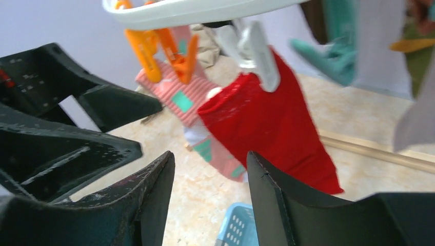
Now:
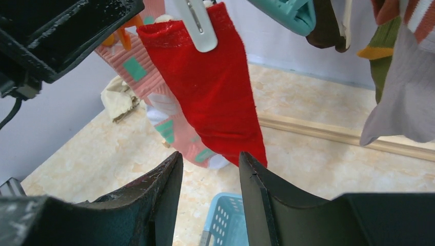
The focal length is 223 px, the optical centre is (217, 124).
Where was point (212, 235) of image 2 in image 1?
[226, 243]
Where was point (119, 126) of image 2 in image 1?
[146, 128]
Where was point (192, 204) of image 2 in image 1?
[210, 209]
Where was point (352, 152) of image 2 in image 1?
[379, 167]
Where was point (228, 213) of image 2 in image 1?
[244, 223]
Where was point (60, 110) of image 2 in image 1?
hidden
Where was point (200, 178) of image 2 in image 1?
[219, 184]
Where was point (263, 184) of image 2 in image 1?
on the gripper
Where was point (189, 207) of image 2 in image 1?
[207, 212]
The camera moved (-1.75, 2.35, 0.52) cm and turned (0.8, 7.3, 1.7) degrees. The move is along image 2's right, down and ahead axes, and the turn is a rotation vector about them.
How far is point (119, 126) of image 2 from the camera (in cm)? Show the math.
Match in image 1: (146, 128)
Lens distortion: small
Without the rotation = (146, 128) rotated by (-0.8, -7.3, -1.7) degrees = (113, 134)
Shift in y = 134 - 126 = 8 px, too small to triangulate
Estimated depth ≈ 69.9 cm
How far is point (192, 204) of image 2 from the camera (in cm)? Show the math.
Match in image 1: (210, 209)
Lens distortion: small
Without the rotation = (210, 209) rotated by (-0.8, -7.3, -1.7) degrees = (184, 214)
Shift in y = 214 - 204 = 10 px
Pixels from centre = 214 - 124 = 90 px
Depth = (focal length · move down - pixels from centre · move ahead) / shift = (223 · 2.35 - 90 · 0.52) / 10 = (524.05 - 46.8) / 10 = 477.25 / 10 = 47.7 cm
